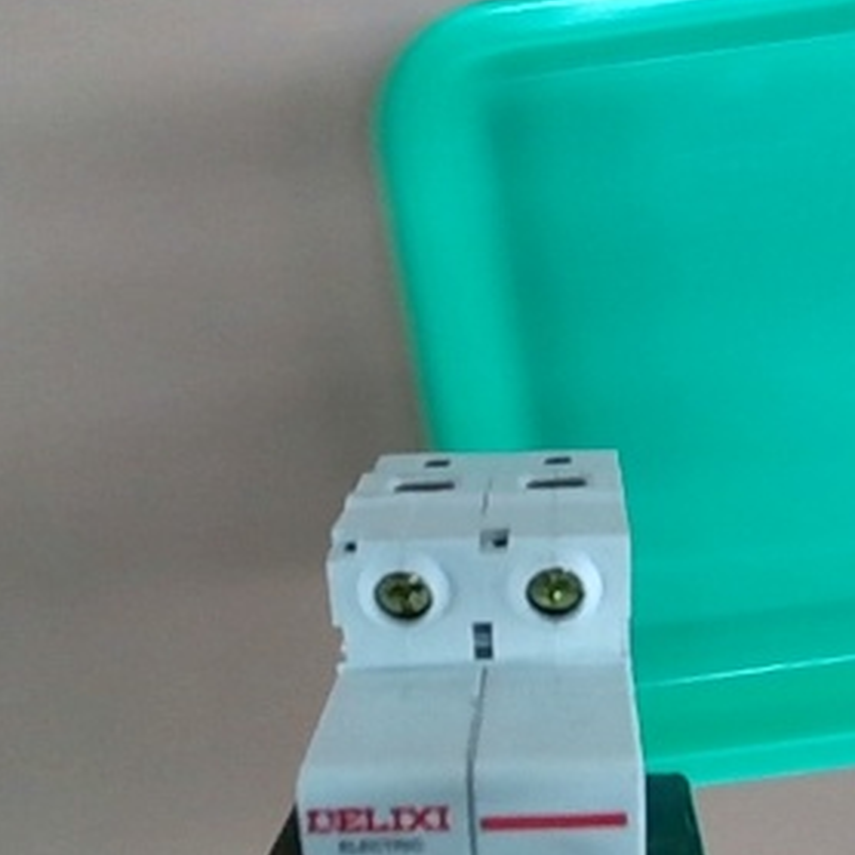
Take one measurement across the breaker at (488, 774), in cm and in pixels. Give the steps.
Physical size ≈ 3.7 cm
Edge pixels: (301, 782), (642, 768)
Size in pixels = √((642 - 301)² + (782 - 768)²) = 341 px
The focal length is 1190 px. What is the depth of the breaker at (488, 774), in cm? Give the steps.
Depth = focal length × physical size / size in pixels = 1190 × 3.7 / 341 = 12.9 cm
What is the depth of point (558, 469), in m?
0.175
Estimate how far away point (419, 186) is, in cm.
34.9
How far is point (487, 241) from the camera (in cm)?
36.8
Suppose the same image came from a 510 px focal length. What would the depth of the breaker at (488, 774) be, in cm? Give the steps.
Depth = focal length × physical size / size in pixels = 510 × 3.7 / 341 = 5.5 cm
